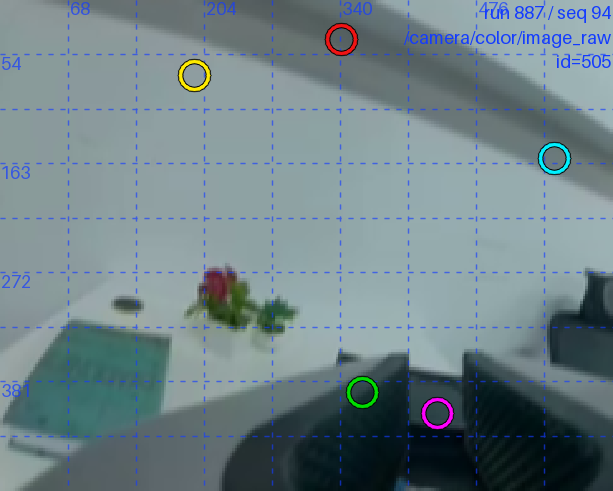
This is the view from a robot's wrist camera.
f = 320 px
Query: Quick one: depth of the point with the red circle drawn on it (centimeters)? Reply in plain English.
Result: 67.2 cm or so.
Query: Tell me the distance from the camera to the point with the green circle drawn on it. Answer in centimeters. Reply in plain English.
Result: About 8.9 cm from the camera.
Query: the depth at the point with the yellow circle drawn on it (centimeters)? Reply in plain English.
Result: 69.9 cm or so.
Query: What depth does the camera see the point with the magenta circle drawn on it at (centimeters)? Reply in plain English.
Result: It's about 40.1 cm away.
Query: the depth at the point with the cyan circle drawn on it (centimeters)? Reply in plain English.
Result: Roughly 72.0 cm from the viewpoint.
